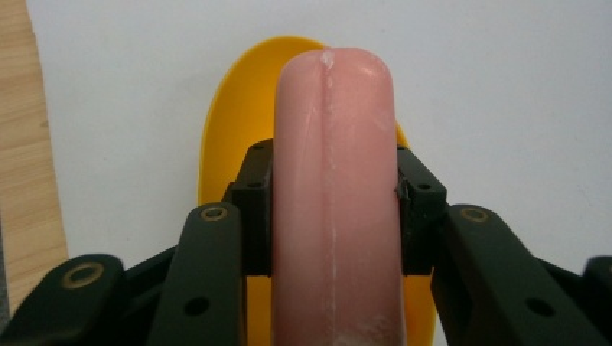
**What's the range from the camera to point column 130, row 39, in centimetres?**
17.6 centimetres.

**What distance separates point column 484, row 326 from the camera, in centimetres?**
5.5 centimetres.

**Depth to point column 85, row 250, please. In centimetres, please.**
14.2 centimetres.

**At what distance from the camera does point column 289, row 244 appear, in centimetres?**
7.9 centimetres.

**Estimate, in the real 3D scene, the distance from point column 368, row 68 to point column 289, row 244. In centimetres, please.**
5.3 centimetres.

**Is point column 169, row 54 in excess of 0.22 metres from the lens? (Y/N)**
N.

